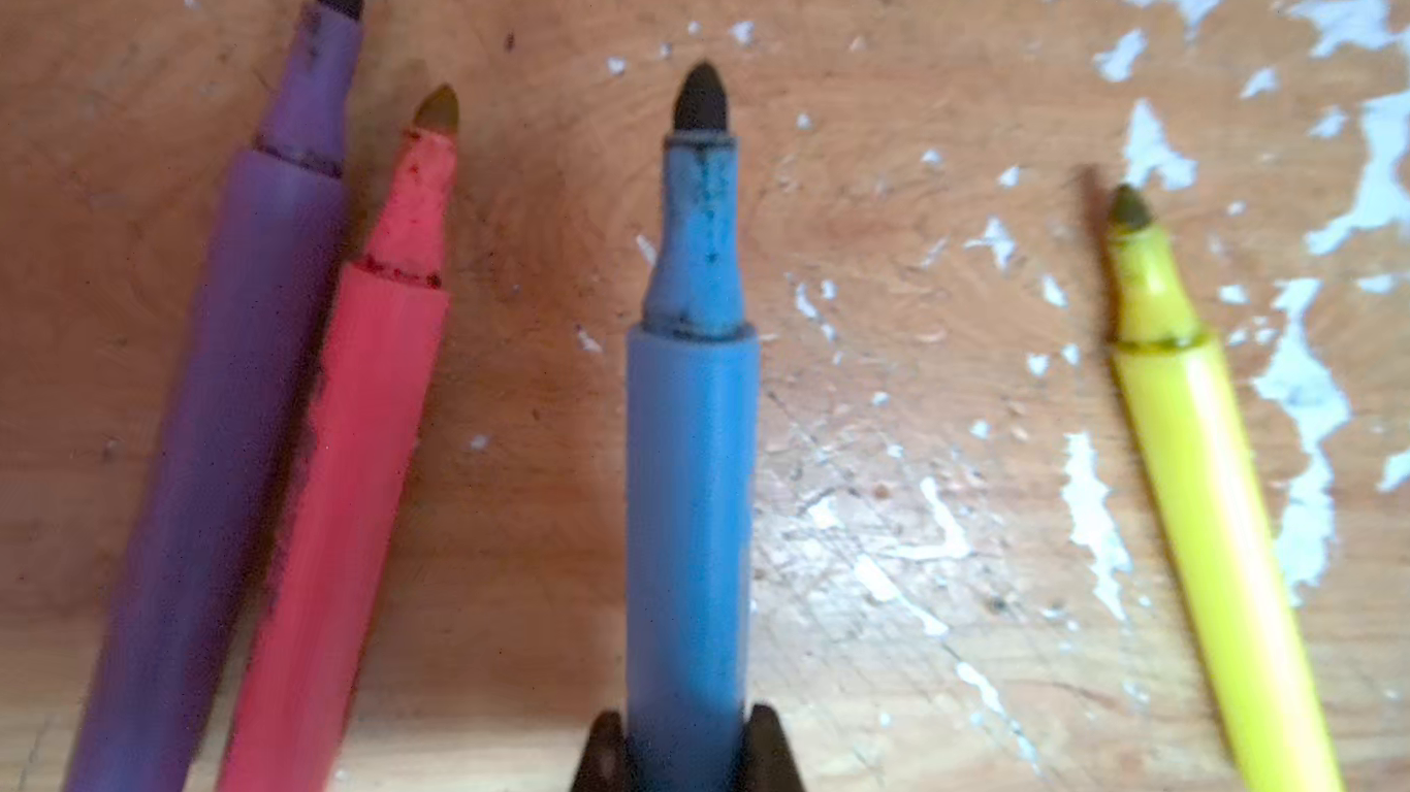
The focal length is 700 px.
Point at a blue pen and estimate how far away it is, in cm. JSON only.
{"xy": [693, 347], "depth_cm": 7.1}
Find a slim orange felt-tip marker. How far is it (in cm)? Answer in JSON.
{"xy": [362, 420], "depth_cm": 9.8}
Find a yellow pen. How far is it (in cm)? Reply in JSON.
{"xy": [1167, 356], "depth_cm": 11.6}
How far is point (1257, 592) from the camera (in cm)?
12.4
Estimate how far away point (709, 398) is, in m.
0.072
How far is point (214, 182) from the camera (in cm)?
10.2
